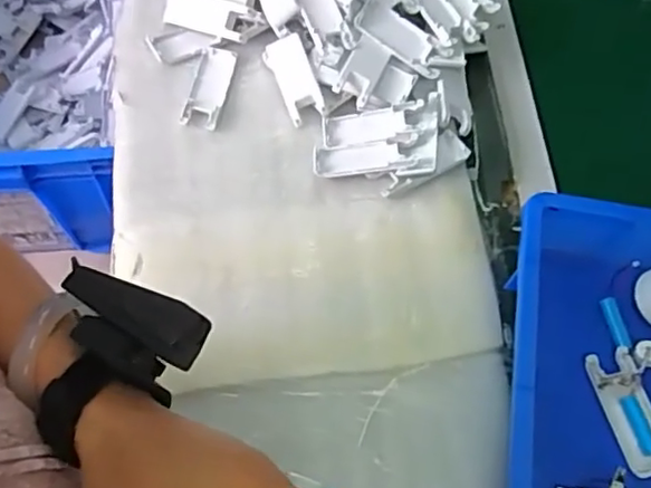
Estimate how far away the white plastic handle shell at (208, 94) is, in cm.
71.3
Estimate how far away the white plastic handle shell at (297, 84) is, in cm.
70.9
